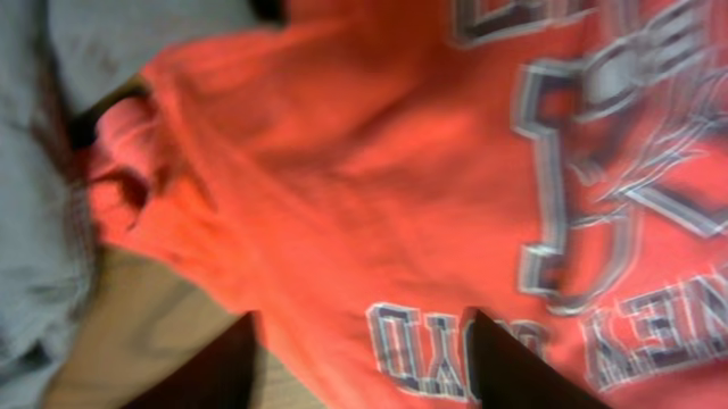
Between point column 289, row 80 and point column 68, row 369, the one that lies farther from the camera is point column 68, row 369.
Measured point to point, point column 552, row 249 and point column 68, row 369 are 31.9 cm apart.
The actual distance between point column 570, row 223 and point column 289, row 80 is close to 13.7 cm.
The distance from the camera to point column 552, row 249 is 16.3 cm.
